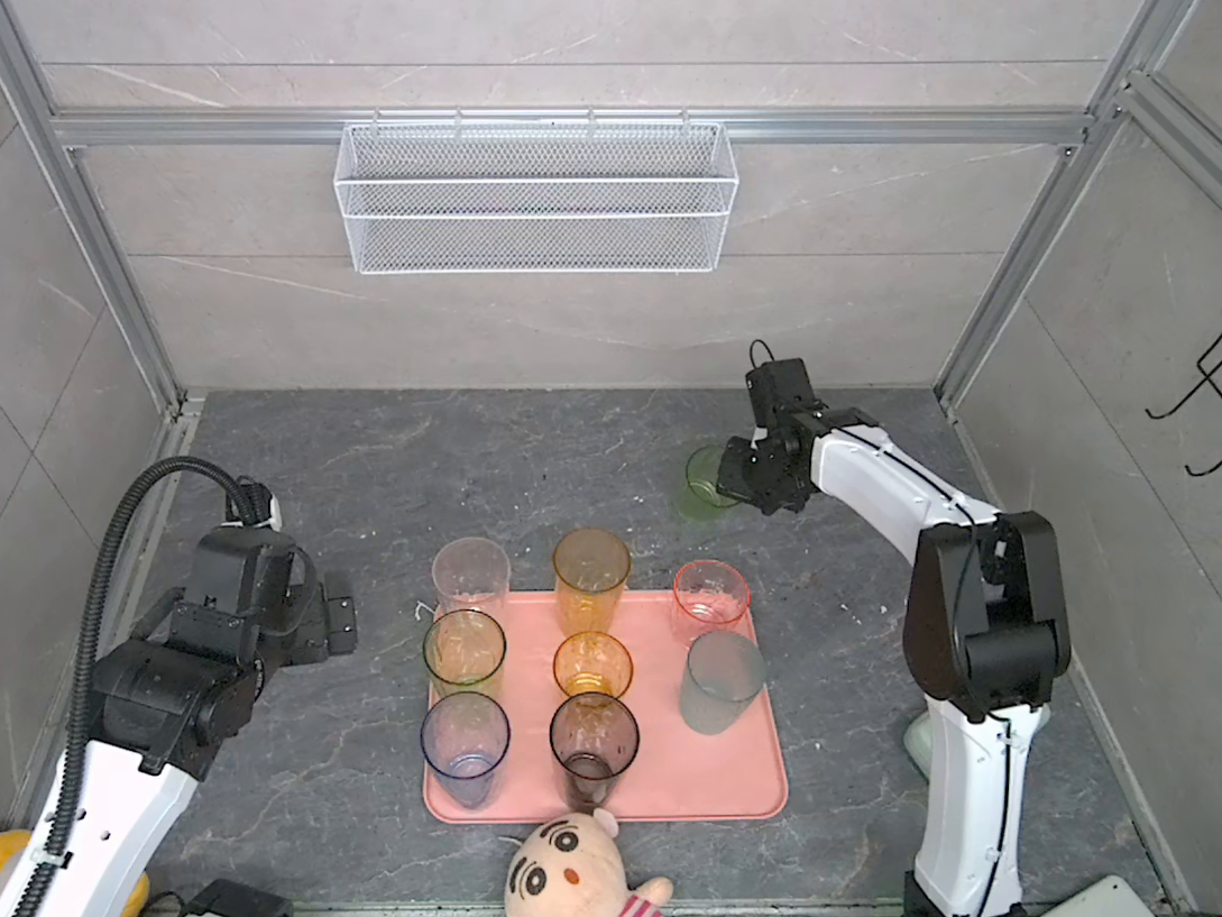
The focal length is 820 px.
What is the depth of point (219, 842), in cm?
83.0
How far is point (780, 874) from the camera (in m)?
0.810
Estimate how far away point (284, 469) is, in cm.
114.6
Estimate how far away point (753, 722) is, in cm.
90.2
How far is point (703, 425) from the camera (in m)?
1.200
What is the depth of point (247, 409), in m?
1.226
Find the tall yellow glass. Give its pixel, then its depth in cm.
(598, 565), 87.4 cm
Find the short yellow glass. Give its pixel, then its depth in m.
(587, 660), 0.910 m
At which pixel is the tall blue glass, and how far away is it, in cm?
(467, 740), 85.3 cm
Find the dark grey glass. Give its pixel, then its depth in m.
(591, 754), 0.868 m
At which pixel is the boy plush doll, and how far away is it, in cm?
(569, 870), 72.7 cm
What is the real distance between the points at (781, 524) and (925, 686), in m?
0.496
